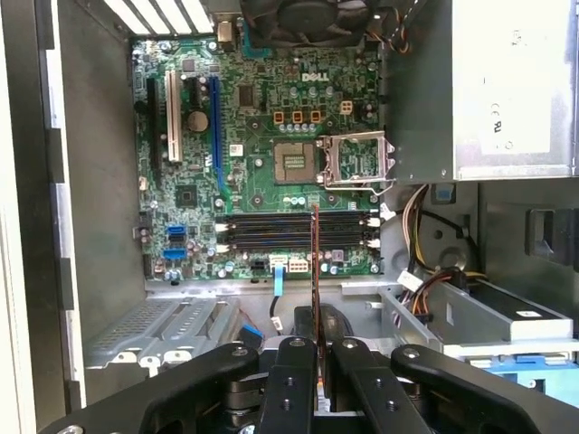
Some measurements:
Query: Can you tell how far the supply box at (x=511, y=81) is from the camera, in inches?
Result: 8.6
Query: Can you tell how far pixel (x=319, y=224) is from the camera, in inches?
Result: 14.1
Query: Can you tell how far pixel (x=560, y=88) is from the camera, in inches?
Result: 8.6
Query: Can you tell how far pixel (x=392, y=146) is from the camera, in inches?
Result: 13.0
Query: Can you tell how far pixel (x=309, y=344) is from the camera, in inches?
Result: 4.6
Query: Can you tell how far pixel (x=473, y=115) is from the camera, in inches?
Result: 8.6
